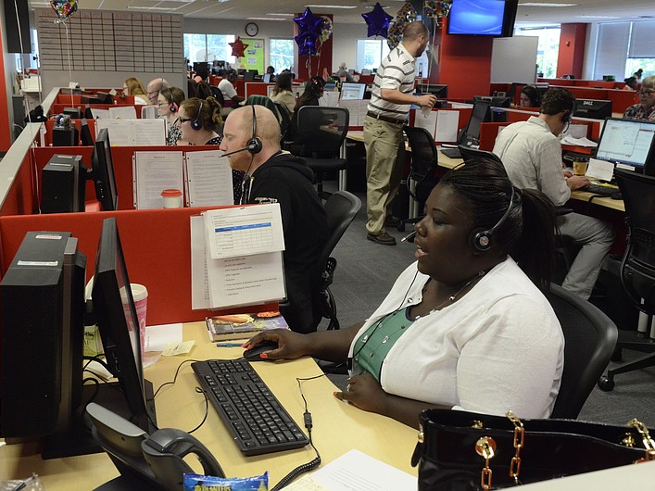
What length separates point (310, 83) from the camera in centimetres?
787

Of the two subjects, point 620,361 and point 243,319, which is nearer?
point 243,319

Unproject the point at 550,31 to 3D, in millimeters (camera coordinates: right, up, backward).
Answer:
(7305, 7016, -22625)

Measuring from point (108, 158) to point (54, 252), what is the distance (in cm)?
167

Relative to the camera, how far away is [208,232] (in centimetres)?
196

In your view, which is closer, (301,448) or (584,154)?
(301,448)

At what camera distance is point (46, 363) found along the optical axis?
3.96 feet

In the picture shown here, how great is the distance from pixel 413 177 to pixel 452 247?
166 inches

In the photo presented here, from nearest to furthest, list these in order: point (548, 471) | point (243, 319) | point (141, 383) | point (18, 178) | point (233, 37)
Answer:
point (548, 471) → point (141, 383) → point (243, 319) → point (18, 178) → point (233, 37)

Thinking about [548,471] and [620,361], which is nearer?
[548,471]

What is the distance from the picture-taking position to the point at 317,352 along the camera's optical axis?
1.85m

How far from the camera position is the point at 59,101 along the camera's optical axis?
6847mm

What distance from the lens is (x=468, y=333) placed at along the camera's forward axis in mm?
1354

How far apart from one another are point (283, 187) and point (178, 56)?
8479 mm

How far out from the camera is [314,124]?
678 cm

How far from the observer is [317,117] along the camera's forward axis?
265 inches

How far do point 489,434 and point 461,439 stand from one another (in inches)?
1.4

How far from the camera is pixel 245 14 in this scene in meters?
19.6

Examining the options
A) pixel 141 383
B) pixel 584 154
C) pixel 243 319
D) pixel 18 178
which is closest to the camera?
pixel 141 383

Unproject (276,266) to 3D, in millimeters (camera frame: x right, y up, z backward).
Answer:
(-149, -61, -2025)

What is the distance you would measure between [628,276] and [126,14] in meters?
8.87

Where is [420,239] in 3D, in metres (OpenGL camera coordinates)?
(0.21, 0.01, -1.54)

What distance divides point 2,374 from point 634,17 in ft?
63.3
